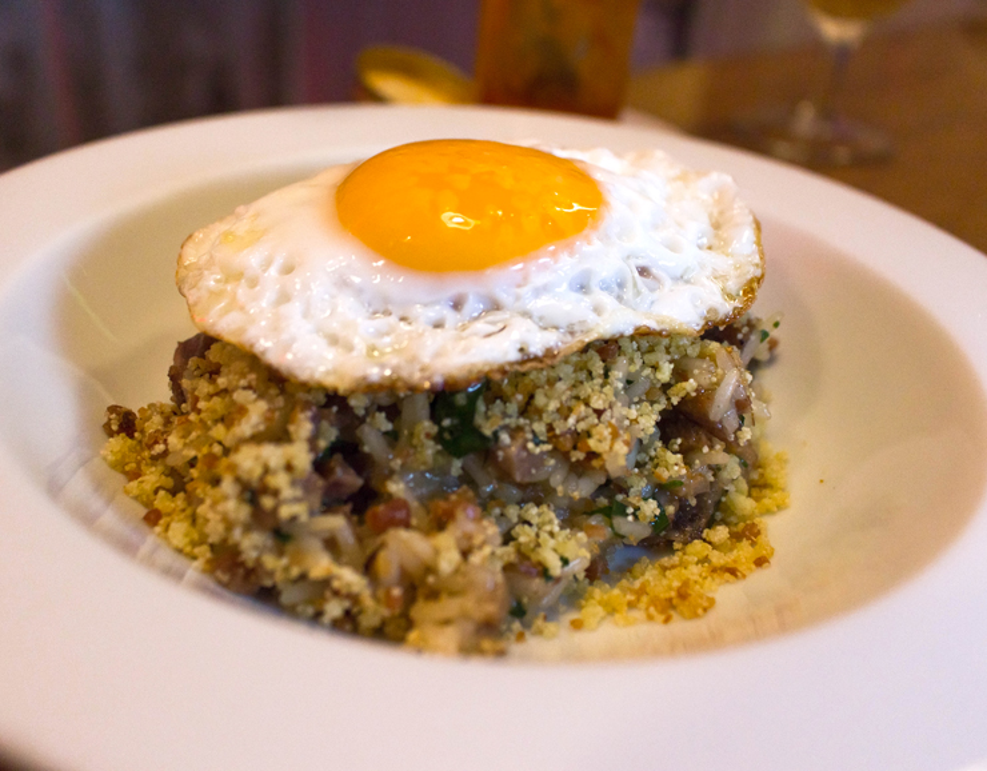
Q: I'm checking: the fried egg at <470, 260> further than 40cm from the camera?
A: no
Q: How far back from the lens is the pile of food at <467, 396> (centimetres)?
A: 18.2
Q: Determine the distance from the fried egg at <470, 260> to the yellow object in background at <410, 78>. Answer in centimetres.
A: 20.0
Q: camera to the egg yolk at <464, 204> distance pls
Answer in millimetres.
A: 185
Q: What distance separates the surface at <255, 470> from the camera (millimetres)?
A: 165
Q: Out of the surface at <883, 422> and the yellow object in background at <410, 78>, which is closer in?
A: surface at <883, 422>
